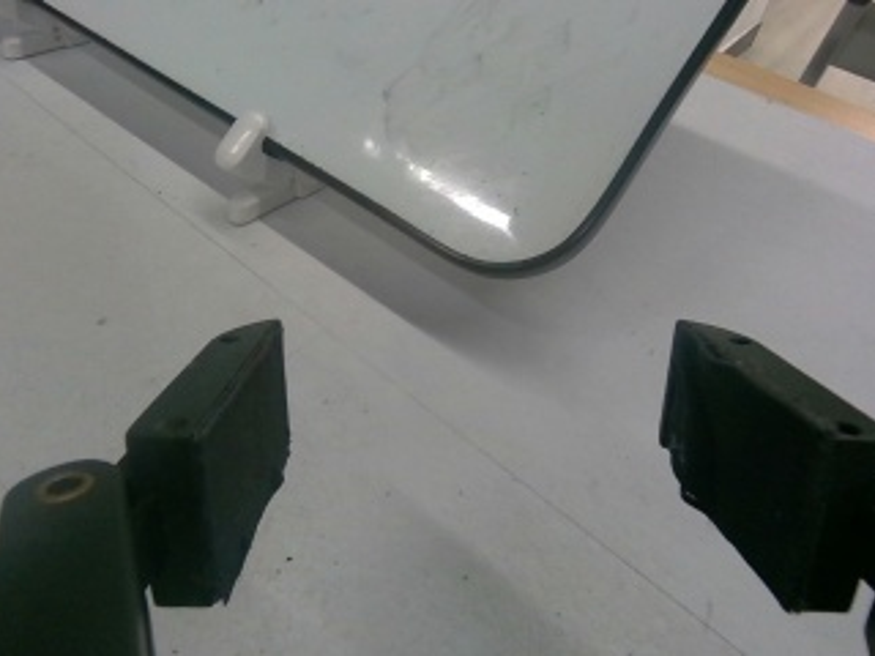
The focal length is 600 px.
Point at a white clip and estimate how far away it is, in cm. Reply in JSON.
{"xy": [269, 176], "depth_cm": 21.5}
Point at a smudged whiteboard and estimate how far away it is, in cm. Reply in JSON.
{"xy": [477, 107], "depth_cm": 18.1}
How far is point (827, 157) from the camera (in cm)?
30.2
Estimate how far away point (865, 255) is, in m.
0.250
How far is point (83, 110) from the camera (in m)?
0.260
